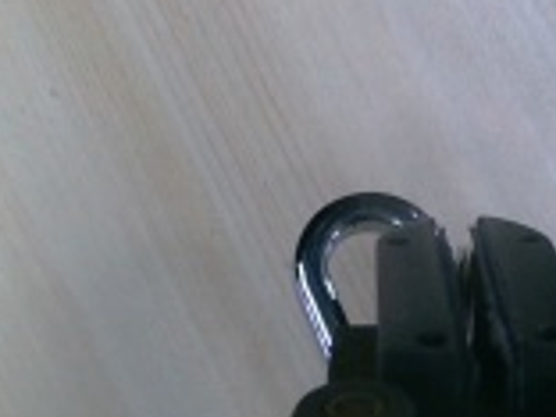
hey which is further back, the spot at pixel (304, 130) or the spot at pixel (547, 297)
the spot at pixel (304, 130)
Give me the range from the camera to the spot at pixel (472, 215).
approximately 0.141 m
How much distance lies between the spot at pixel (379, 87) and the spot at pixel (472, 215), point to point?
approximately 0.029 m
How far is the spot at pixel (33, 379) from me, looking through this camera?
approximately 0.156 m
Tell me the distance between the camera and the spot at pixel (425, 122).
approximately 0.142 m
